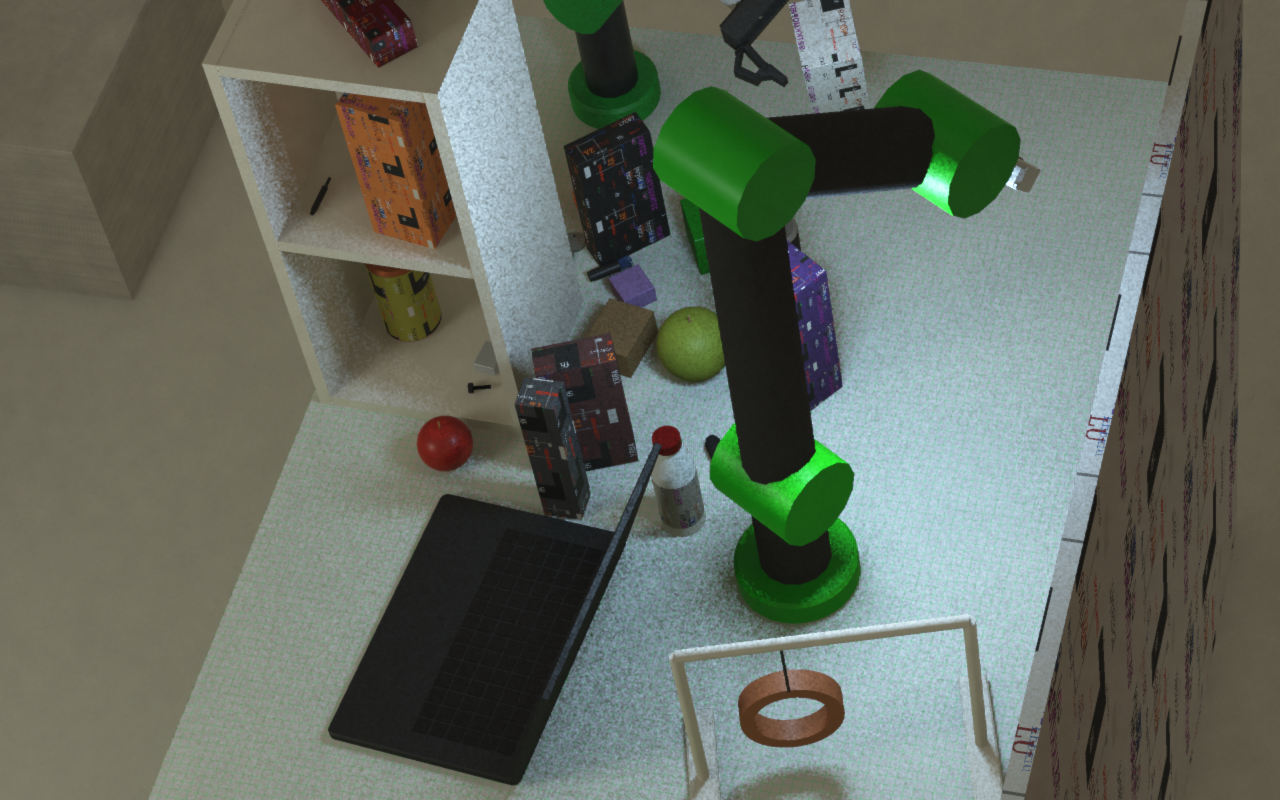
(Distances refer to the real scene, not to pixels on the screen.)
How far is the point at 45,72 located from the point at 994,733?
2.172 metres

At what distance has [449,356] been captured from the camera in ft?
11.963

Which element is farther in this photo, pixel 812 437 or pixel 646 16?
pixel 646 16

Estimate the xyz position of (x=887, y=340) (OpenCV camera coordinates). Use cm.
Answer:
(27.3, -6.6, 359.5)

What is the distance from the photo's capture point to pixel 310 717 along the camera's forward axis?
11.133ft

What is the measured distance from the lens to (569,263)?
11.883 feet

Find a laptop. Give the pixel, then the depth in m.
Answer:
[481, 636], 3.411 m

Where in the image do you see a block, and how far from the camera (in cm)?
[486, 360], 361.9 cm

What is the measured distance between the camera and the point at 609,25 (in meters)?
3.738

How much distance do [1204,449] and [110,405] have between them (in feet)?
5.801

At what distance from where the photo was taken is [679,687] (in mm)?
3132

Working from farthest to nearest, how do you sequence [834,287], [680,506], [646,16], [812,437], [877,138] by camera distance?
[646,16]
[834,287]
[680,506]
[812,437]
[877,138]

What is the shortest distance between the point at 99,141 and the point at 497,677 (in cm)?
170.9

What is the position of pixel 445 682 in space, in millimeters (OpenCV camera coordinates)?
(-202, 293, 3381)

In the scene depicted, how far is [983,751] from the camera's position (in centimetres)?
324.4

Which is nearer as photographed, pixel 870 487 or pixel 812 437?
pixel 812 437

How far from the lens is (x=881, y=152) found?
295.9 centimetres

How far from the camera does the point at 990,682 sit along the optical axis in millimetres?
3306

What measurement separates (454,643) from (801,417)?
48.6cm
